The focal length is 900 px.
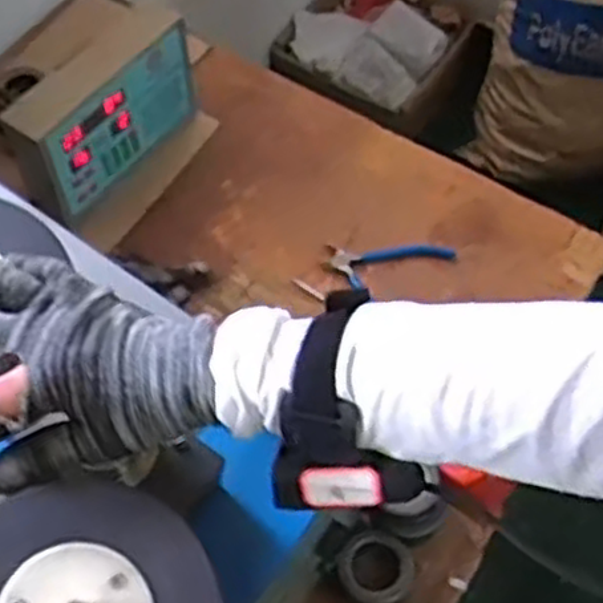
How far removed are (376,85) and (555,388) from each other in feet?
4.925

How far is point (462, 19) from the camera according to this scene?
73.83 inches

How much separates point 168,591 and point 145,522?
0.034 meters

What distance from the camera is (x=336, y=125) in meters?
1.081

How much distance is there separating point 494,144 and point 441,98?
14.5 centimetres

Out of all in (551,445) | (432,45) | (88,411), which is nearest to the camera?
(551,445)

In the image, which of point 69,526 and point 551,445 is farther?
point 69,526

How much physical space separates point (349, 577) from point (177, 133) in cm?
58.0

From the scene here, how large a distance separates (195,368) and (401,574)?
1.548 ft

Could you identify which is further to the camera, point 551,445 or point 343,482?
point 343,482

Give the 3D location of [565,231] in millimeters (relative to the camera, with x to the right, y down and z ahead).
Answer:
(298, -78, 1031)

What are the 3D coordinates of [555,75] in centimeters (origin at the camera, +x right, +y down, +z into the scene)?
(45.2, -40.2, 163.6)

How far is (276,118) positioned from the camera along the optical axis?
43.16 inches

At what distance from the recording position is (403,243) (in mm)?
1029

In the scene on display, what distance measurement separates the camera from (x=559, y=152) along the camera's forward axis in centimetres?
180.4

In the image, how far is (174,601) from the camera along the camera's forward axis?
1.359ft

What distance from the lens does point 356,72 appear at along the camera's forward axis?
177.1cm

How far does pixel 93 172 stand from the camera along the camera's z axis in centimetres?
99.8

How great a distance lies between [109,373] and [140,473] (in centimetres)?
21.9

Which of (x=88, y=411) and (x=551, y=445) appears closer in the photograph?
(x=551, y=445)

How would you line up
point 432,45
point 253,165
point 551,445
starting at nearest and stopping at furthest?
point 551,445, point 253,165, point 432,45

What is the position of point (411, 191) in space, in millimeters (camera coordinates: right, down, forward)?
(123, -123, 1027)

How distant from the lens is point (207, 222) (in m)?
1.041
